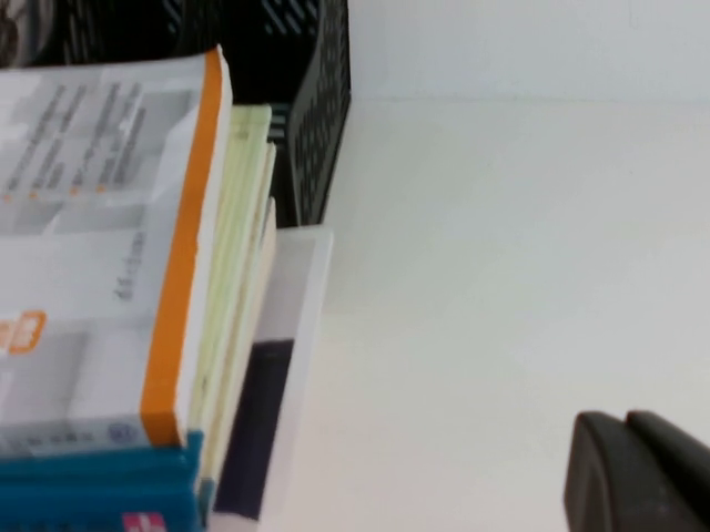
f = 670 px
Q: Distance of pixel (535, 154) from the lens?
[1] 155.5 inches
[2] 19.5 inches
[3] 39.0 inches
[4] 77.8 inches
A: [2]
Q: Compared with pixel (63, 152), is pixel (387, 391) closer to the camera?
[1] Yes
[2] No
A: [2]
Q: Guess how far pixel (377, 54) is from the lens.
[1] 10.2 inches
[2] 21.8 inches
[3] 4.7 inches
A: [2]
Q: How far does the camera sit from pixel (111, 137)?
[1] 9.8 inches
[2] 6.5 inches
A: [1]
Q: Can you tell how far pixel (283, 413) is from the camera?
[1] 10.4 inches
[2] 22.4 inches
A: [1]
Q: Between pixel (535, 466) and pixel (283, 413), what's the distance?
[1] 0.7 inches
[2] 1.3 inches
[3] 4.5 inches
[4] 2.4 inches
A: [3]
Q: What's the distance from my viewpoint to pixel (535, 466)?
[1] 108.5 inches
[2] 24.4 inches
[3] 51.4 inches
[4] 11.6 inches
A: [4]
